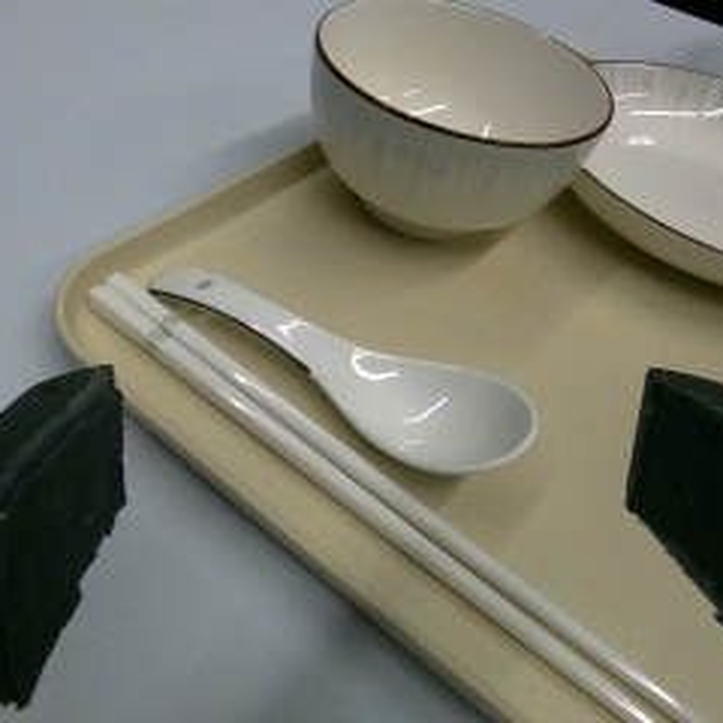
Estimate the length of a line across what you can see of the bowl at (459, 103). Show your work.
Actual size ≈ 11.3 cm
Opposite edges: (314, 118), (610, 118)
Apparent size = 610 - 314 = 296 px
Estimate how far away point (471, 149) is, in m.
0.218
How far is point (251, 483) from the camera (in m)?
0.189
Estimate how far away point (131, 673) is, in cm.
15.3
